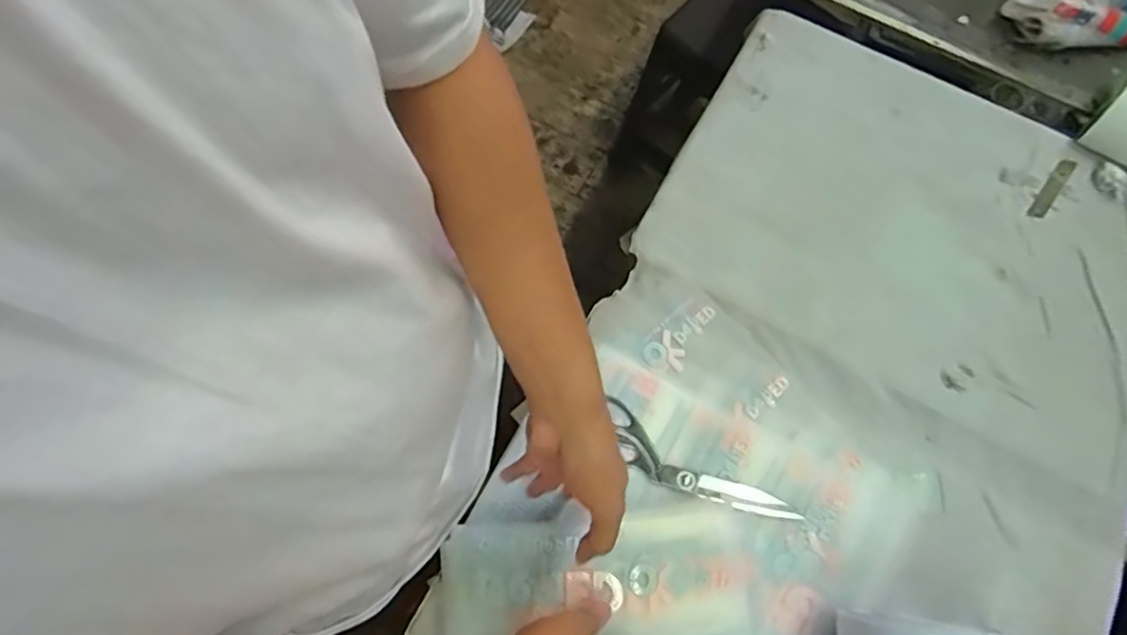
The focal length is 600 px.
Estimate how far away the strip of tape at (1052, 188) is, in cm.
69.2
